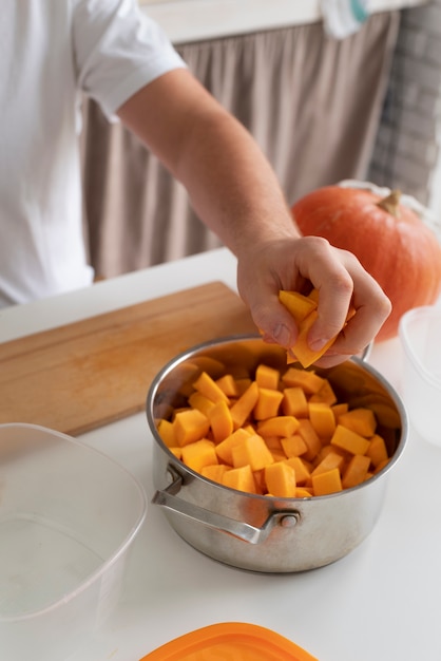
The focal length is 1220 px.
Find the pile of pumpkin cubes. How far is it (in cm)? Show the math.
Position in the image: (275, 434)
Edges: (157, 421), (385, 449)
Size in pixels = √((385 − 157)² + (449 − 421)²) = 230 px
Real size ≈ 18.2 cm
Depth = focal length × real size / size in pixels = 1220 × 18.2 / 230 = 96.5 cm
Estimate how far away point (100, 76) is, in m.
1.28
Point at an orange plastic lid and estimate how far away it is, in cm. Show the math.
Position in the image: (231, 645)
Edges: (140, 660), (315, 658)
Size in pixels = √((315 − 140)² + (660 − 658)²) = 175 px
Real size ≈ 12.2 cm
Depth = focal length × real size / size in pixels = 1220 × 12.2 / 175 = 85.1 cm
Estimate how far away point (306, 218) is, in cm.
120.6
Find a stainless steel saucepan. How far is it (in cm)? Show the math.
Position in the image: (269, 515)
Edges: (149, 425), (379, 513)
Size in pixels = √((379 − 149)² + (513 − 425)²) = 246 px
Real size ≈ 18.1 cm
Depth = focal length × real size / size in pixels = 1220 × 18.1 / 246 = 89.8 cm
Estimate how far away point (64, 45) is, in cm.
126.5
